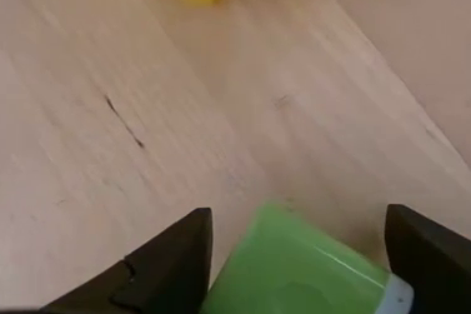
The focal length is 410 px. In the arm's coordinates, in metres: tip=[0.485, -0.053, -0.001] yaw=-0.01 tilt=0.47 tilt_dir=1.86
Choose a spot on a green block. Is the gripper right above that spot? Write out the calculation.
Green block: pixel (304, 304)
Spot straight below the gripper: (304, 226)
Offset right in the image ≈ 0.001 m
Offset up in the image ≈ -0.012 m
Image right, in the arm's axes = (cos(yaw), sin(yaw)) = (cos(-0.01), sin(-0.01)) = (1.000, -0.010)
Image up, in the arm's axes = (-sin(yaw), cos(yaw)) = (0.010, 1.000)
Move = offset right × image right + offset up × image up = 0.001 × (1.000, -0.010) + (-0.012) × (0.010, 1.000) = (0.001, -0.012) m
New position = tip + move = (0.485, -0.053) + (0.001, -0.012) = (0.486, -0.065) m
Distance to move = √(0.001² + (-0.012)²) = 0.012 m
Lined up (within 0.02 m)? 0.012 < 0.02, so yes
